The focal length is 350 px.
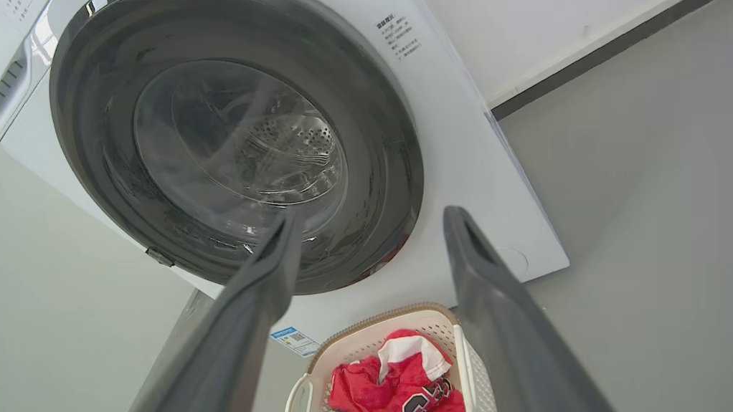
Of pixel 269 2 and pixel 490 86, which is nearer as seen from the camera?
pixel 269 2

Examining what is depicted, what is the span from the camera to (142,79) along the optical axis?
0.413 metres

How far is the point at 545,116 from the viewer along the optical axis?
932 mm

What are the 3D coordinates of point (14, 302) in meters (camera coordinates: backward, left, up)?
(-0.963, 0.986, -0.270)

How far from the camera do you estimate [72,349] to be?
3.424 ft

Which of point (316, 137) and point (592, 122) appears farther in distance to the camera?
point (592, 122)

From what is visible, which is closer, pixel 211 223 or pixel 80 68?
pixel 80 68

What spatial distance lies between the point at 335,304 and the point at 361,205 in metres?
0.280

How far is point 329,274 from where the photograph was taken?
565mm

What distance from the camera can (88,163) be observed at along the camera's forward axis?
48.1cm

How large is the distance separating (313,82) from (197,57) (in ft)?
0.433

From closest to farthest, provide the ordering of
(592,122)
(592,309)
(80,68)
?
(80,68), (592,309), (592,122)

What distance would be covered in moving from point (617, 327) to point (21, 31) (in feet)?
2.896

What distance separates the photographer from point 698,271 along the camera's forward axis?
0.488 m

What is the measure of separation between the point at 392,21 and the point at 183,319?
1382 mm

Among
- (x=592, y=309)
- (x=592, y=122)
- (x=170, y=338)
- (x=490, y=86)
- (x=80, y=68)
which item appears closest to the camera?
(x=80, y=68)

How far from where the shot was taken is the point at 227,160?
1.791 feet

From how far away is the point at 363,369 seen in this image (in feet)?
1.984

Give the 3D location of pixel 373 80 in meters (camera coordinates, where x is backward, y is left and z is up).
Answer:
(-0.358, -0.006, 0.129)

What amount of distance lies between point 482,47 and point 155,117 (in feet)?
2.677

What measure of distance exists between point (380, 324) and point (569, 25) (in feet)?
2.859

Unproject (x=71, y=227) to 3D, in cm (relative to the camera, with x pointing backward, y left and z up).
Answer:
(-113.9, 96.5, -7.0)

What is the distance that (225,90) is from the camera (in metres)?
0.459
